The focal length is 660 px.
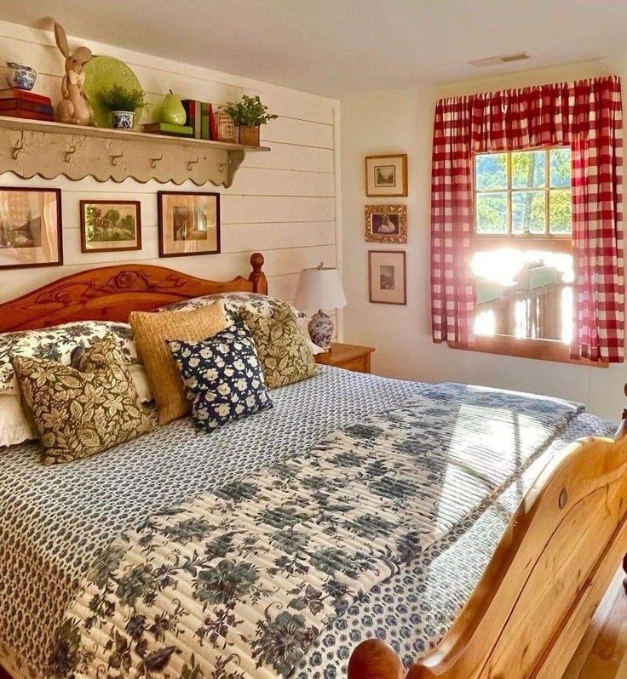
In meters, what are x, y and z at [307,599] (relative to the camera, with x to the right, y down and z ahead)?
(-0.01, 0.52, 1.31)

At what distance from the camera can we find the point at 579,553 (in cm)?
149

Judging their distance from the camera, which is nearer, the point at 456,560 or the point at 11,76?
the point at 456,560

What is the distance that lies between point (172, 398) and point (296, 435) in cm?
52

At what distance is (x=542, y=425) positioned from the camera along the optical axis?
223 centimetres

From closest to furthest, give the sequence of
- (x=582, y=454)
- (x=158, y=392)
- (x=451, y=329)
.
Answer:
(x=582, y=454) → (x=158, y=392) → (x=451, y=329)

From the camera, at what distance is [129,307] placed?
10.1ft

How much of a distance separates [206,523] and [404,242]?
2943 mm

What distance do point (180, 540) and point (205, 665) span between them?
346 millimetres

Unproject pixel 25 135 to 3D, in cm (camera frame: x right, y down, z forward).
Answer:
(-117, -83, 271)

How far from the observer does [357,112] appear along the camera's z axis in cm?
429

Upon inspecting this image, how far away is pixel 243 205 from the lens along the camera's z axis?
376 cm

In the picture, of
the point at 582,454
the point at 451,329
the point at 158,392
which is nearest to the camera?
the point at 582,454

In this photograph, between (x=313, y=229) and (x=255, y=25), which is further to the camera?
(x=313, y=229)

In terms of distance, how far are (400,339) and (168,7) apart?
8.21 feet

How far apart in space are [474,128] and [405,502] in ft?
8.81

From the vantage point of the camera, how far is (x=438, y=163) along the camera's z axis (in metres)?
3.93

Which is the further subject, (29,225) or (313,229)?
(313,229)

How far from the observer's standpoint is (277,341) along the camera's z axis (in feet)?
9.68

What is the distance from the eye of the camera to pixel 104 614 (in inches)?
55.9

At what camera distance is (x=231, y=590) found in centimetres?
136

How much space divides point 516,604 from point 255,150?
2842 mm

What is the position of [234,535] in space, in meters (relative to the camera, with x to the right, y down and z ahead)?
(-0.19, 0.46, 1.56)
